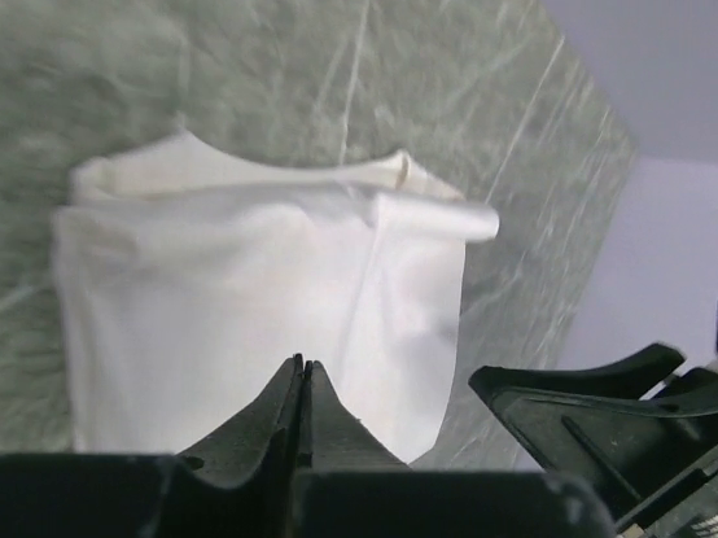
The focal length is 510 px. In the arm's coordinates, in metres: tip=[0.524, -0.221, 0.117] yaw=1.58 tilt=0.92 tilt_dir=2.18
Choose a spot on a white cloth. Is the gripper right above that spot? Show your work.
White cloth: pixel (206, 265)
Spot straight below the gripper: (153, 292)
Error right in the image ≈ 0.023 m
Error up in the image ≈ 0.007 m
Image right, in the arm's axes = (cos(yaw), sin(yaw)) = (cos(1.58), sin(1.58)) = (-0.009, 1.000)
Image up, in the arm's axes = (-sin(yaw), cos(yaw)) = (-1.000, -0.009)
Move = error right * image right + error up * image up = 0.023 * (-0.009, 1.000) + 0.007 * (-1.000, -0.009) = (-0.007, 0.023) m
Target = tip + move = (0.524, -0.221) + (-0.007, 0.023) = (0.517, -0.198) m
Length of the move = sqrt((-0.007)^2 + 0.023^2) = 0.024 m
Lined up (within 0.02 m)? 0.024 >= 0.02, so no
